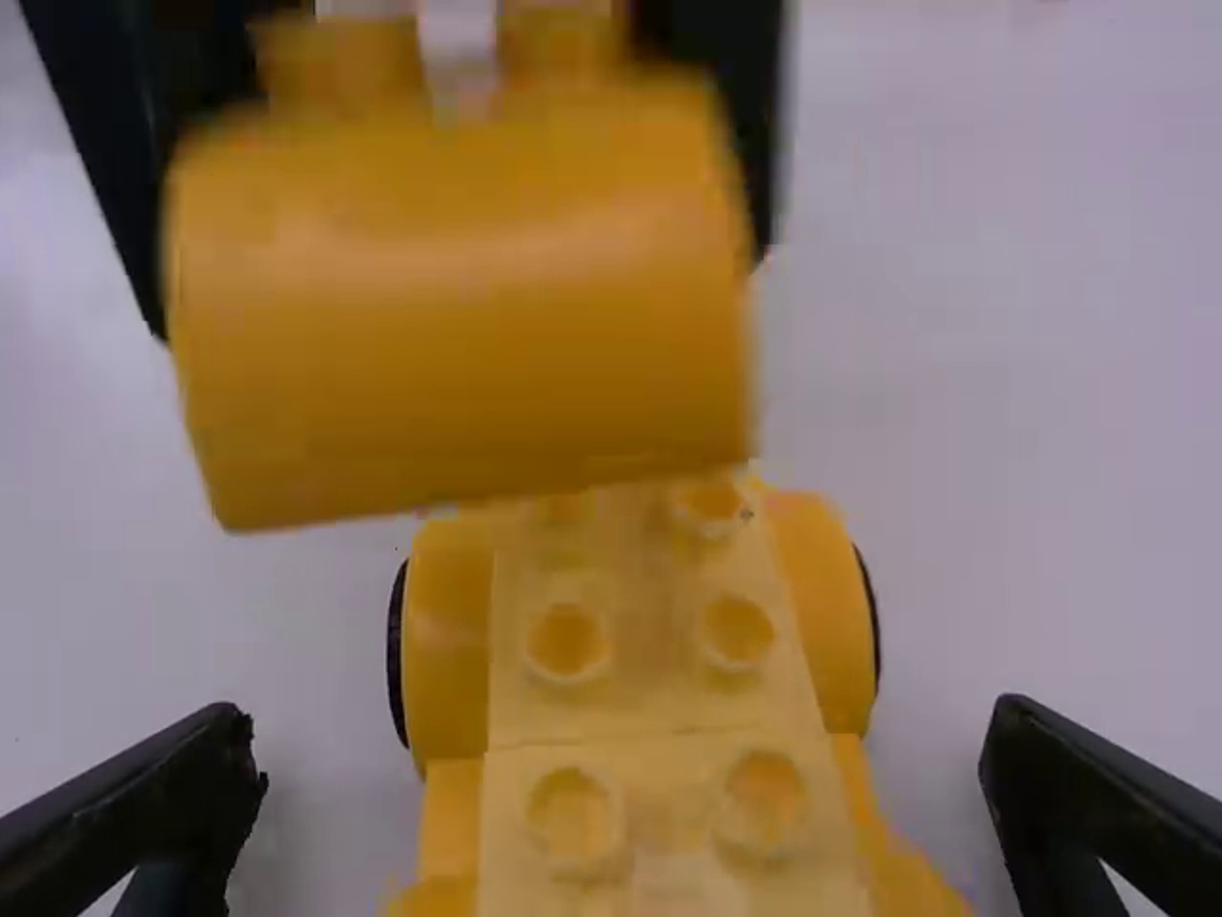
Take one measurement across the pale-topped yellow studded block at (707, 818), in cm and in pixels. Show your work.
Real size ≈ 2.9 cm
Edge pixels: (482, 818), (846, 818)
Apparent size = 846 - 482 = 364 px
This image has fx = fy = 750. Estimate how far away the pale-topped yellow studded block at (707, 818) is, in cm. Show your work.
Depth = focal length × real size / apparent size = 750 × 2.9 / 364 = 6.0 cm
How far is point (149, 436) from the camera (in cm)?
15.5
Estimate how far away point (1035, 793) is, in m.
0.082
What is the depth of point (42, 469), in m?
0.149
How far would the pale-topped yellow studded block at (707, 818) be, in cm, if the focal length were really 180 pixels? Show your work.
Depth = focal length × real size / apparent size = 180 × 2.9 / 364 = 1.4 cm
